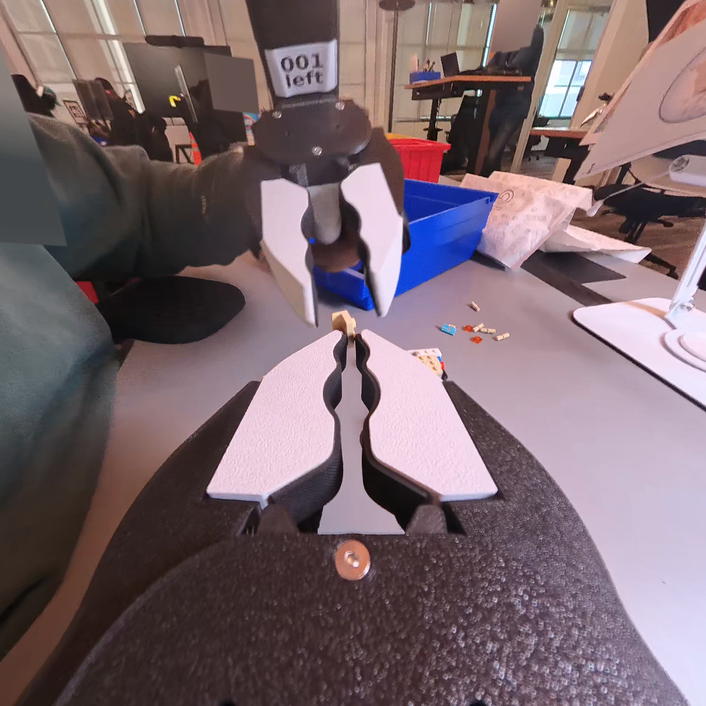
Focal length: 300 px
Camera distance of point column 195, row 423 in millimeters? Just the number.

245

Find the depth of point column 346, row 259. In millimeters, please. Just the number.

235

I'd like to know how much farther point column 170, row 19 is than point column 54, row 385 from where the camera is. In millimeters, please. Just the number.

4357

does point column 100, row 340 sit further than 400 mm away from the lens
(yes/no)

no

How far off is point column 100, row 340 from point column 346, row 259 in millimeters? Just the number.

253

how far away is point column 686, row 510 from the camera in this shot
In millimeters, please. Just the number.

191

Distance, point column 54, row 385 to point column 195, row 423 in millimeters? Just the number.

95

